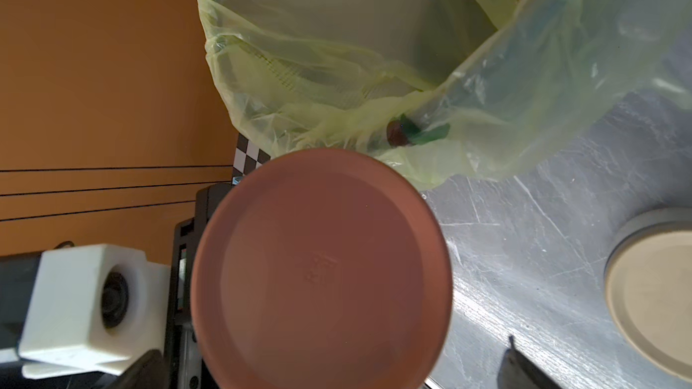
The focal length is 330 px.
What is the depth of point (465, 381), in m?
0.39
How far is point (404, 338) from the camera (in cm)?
8.8
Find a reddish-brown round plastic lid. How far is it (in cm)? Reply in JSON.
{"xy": [323, 266], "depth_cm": 9.4}
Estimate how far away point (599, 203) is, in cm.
30.4
